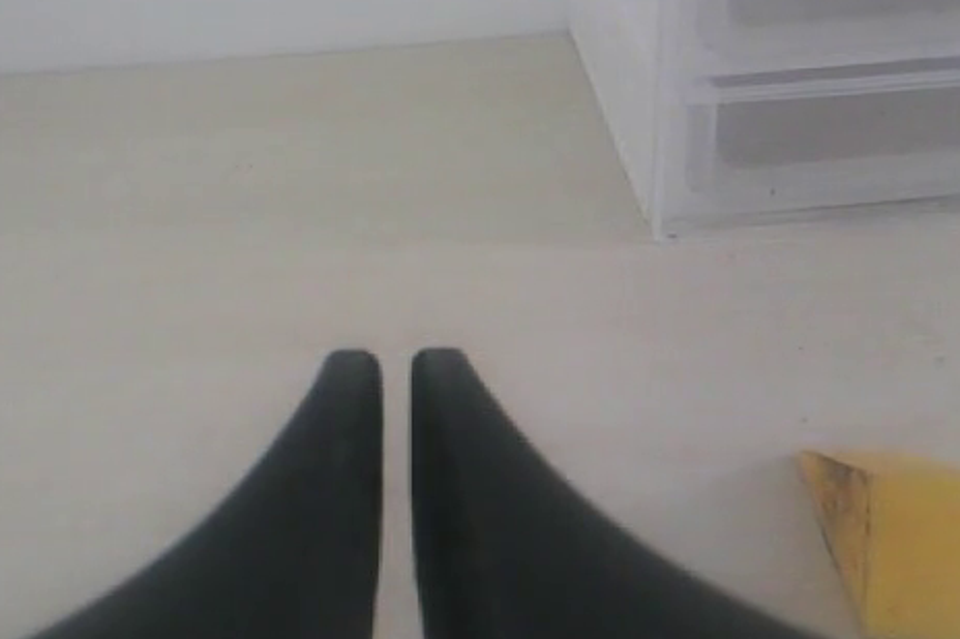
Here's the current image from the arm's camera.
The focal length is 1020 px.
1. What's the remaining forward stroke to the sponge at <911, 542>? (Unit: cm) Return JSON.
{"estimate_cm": 13.0}
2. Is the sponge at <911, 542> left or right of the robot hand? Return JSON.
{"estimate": "right"}
